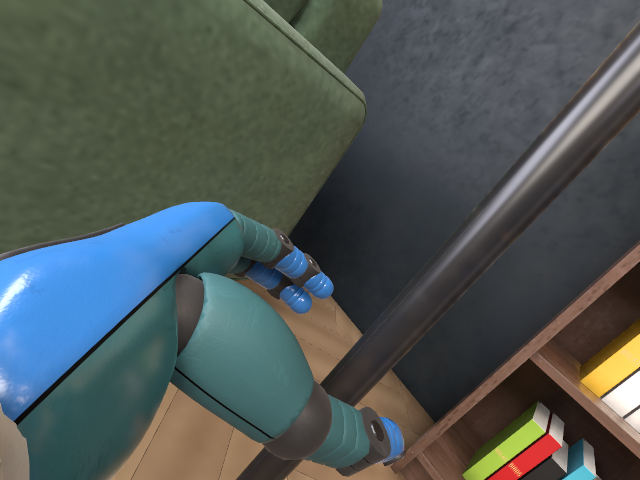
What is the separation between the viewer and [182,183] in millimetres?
484

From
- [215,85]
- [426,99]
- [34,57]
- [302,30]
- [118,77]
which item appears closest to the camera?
[34,57]

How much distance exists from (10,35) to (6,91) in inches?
1.99

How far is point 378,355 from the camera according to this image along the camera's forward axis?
16.9 cm

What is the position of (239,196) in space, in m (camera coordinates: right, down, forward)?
(-0.133, -0.072, 0.561)

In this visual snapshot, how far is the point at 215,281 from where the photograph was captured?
8.6 centimetres

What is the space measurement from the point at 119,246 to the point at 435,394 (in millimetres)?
1111

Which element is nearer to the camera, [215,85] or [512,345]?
[215,85]

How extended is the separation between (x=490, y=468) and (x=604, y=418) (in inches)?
10.24

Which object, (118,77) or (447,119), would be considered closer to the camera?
(118,77)

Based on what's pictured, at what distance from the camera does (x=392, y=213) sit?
3.800ft

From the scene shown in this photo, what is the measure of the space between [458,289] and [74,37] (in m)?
0.390

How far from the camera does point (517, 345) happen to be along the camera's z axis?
0.899m

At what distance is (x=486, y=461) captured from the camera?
71.3 cm

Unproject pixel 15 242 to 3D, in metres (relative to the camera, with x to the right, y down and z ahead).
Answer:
(-0.361, 0.003, 0.403)

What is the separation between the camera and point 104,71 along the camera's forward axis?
0.343 m

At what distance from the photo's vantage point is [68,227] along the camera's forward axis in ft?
1.401

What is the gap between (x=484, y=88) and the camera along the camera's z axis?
1021 mm

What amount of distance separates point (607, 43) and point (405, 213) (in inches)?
25.88

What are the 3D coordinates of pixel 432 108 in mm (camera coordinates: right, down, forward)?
(368, -431, 1113)

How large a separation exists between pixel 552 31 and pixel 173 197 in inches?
42.56

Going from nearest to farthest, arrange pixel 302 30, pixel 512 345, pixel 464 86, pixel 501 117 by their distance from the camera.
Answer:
pixel 302 30 < pixel 512 345 < pixel 501 117 < pixel 464 86

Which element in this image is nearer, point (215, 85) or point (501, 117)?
point (215, 85)
